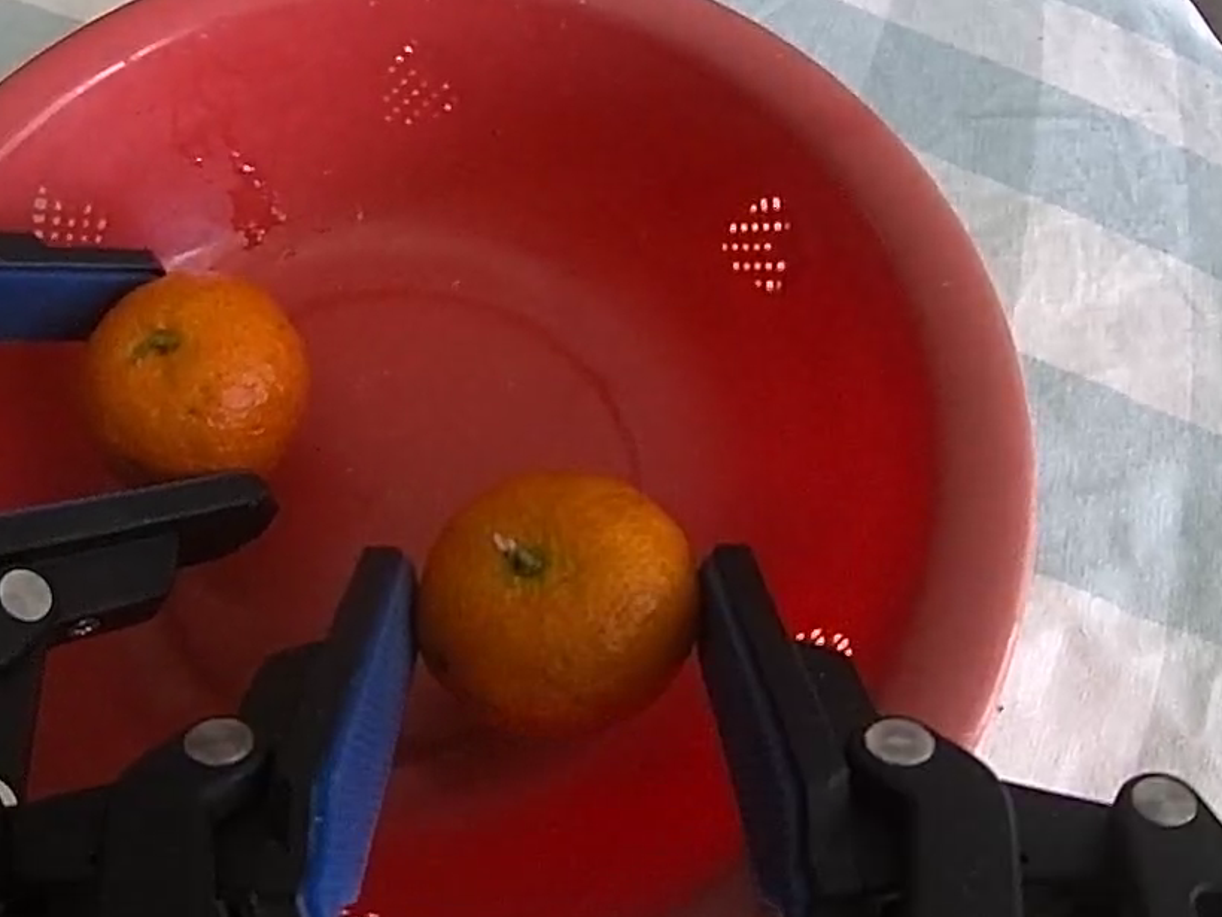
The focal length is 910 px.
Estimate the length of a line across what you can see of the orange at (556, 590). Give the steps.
Actual size: about 3.4 cm
Endpoints: (556, 474), (556, 734)
Size in the image = 734 - 474 = 260 px
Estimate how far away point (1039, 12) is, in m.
0.264
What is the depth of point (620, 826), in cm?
11.3
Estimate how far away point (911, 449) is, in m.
0.125
